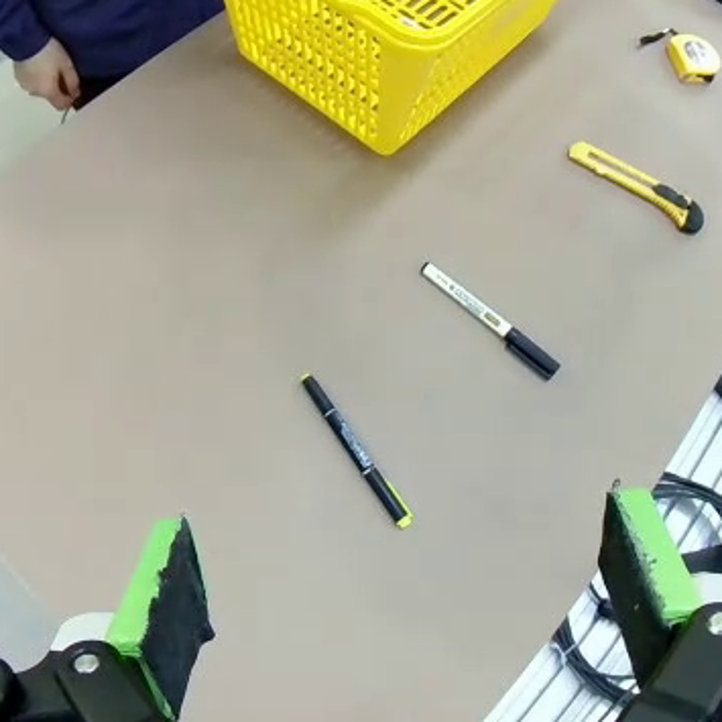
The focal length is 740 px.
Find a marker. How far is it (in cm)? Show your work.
Position in the image: (542, 363)
Opposite edges: (423, 265), (554, 372)
Apparent span = sqrt((554 - 423)^2 + (372 - 265)^2) = 169 px
True span: about 13.7 cm
Depth = focal length * true span / apparent span = 740 * 13.7 / 169 = 60.0 cm
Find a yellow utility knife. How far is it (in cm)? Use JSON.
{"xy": [686, 214], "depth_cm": 64.4}
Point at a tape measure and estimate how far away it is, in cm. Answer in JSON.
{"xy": [694, 62], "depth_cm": 73.2}
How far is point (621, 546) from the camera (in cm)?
12.1
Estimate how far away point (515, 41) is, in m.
0.682
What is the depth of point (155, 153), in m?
0.633
